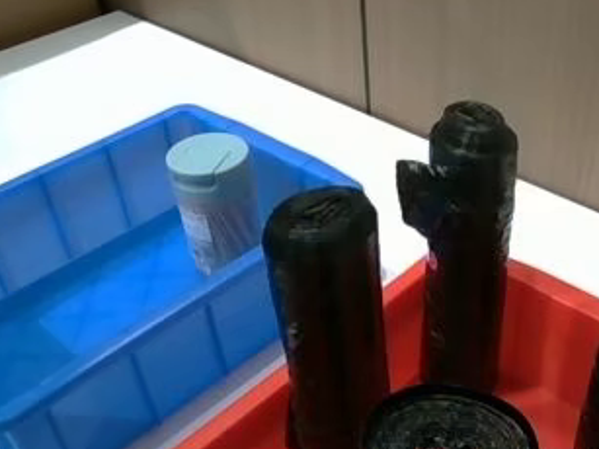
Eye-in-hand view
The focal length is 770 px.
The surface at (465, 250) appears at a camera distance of 13.6 in.
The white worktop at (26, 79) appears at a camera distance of 30.9 in.
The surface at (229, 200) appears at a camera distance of 18.7 in.
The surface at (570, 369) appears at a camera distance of 14.9 in.
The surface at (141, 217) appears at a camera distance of 22.2 in.
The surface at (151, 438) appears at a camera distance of 16.2 in.
